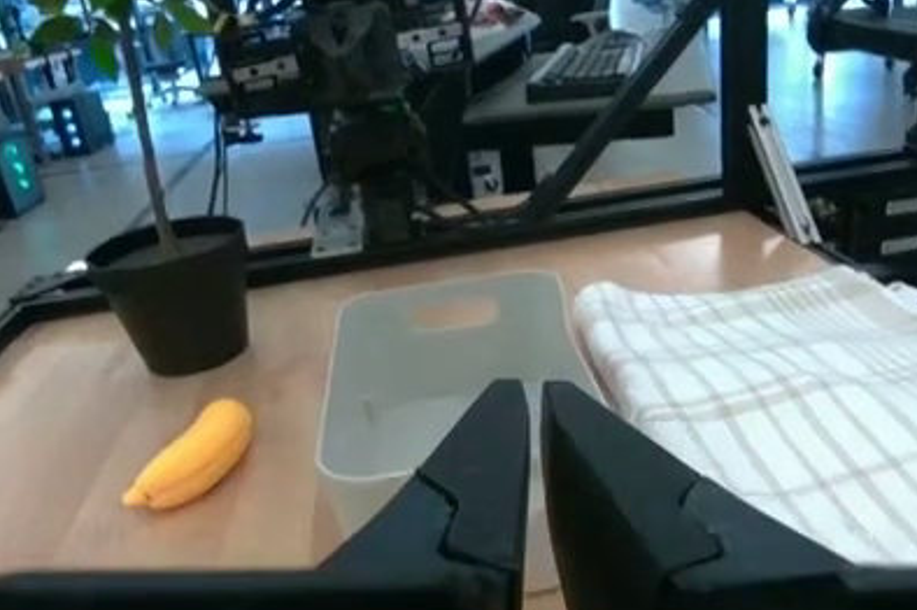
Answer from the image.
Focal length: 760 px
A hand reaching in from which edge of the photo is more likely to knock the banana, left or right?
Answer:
left
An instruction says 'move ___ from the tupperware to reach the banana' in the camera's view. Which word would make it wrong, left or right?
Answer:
right
